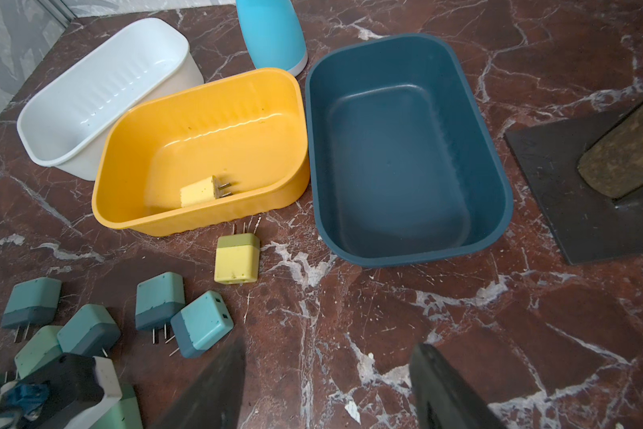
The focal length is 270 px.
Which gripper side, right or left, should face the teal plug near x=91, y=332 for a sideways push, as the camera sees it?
left

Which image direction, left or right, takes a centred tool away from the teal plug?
right

